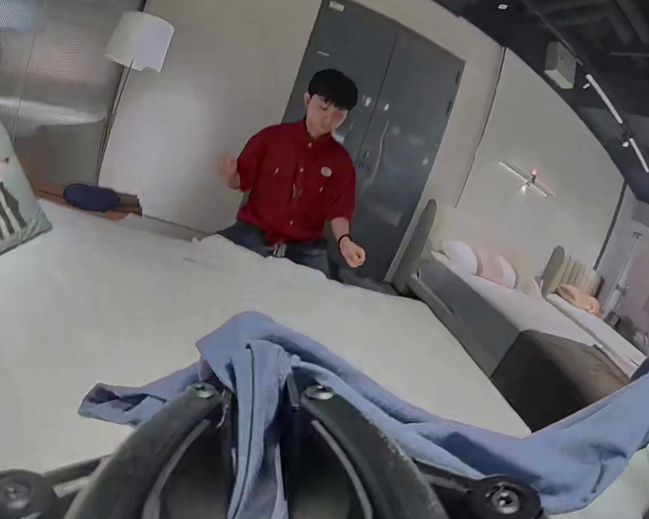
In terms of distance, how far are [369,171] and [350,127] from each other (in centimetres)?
42.2

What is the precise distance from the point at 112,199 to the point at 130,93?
4.450 ft

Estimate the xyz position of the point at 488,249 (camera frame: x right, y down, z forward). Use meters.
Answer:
(1.674, -0.086, 2.983)

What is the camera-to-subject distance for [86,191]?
3.653 feet

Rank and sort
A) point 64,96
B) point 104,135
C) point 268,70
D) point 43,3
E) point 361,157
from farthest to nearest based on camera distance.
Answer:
point 361,157 > point 268,70 > point 104,135 > point 64,96 > point 43,3

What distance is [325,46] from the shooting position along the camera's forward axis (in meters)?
2.210

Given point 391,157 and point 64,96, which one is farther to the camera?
point 391,157

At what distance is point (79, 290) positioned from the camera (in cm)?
54.0

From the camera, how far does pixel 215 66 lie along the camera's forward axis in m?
2.042

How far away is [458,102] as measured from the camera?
265.2cm

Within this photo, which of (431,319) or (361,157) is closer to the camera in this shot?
(431,319)

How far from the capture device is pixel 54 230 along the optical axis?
2.254 ft

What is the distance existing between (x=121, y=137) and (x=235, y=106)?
0.956 metres

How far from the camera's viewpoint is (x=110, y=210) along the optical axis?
1.191 metres

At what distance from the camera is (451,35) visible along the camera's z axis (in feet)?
7.822

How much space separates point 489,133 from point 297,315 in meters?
2.994

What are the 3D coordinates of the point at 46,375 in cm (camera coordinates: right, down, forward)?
(-41.3, 19.2, 33.4)

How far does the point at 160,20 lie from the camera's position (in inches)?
49.17

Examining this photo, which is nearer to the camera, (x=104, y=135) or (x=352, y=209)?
(x=352, y=209)

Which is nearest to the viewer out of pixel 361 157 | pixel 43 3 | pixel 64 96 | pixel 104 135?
pixel 43 3

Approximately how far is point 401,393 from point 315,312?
1.123ft

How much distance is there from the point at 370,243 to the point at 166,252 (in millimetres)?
2299

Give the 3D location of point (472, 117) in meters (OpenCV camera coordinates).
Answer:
(1.505, -1.334, 2.735)
